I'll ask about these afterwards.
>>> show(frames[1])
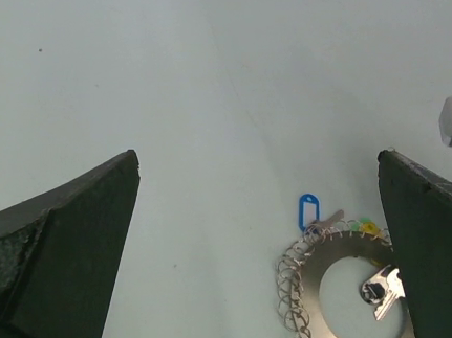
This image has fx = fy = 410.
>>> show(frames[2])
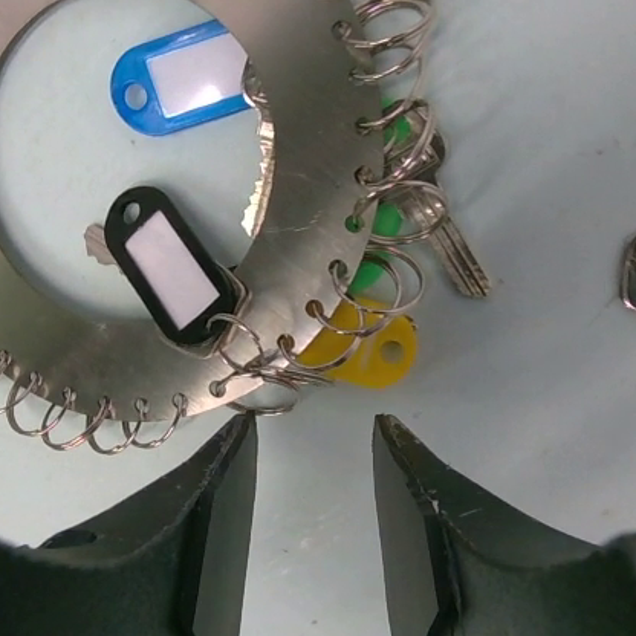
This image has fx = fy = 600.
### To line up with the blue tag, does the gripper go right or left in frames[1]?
Right.

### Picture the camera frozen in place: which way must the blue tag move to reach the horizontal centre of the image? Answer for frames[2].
Right.

